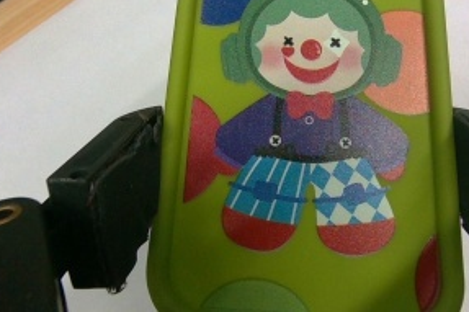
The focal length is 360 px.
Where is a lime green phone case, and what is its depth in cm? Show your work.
Position in the image: (306, 222)
Edges: (165, 115), (450, 115)
Size in pixels = 450 - 165 = 285 px
Actual size ≈ 6.8 cm
Depth = focal length * actual size / size in pixels = 360 * 6.8 / 285 = 8.6 cm
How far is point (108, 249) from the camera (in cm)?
6.5
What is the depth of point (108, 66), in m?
0.267
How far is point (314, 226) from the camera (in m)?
0.080
